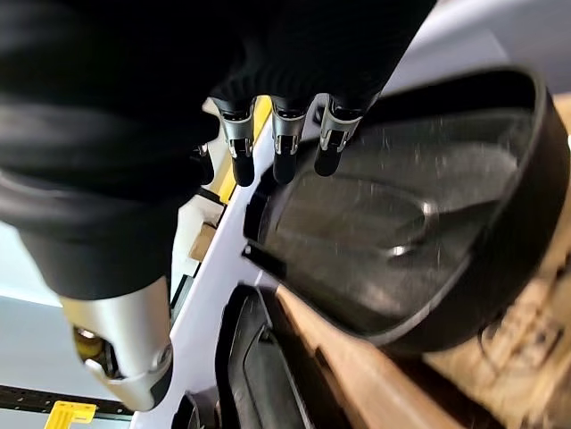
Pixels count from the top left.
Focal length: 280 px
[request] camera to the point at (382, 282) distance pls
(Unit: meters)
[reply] 0.155 meters
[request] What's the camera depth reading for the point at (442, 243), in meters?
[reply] 0.133 meters
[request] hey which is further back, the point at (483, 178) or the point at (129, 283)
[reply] the point at (483, 178)
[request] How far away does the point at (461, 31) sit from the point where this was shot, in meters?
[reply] 0.146 meters
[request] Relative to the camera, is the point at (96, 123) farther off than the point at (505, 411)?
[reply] no
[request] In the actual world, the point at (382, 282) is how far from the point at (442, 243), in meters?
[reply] 0.038 meters
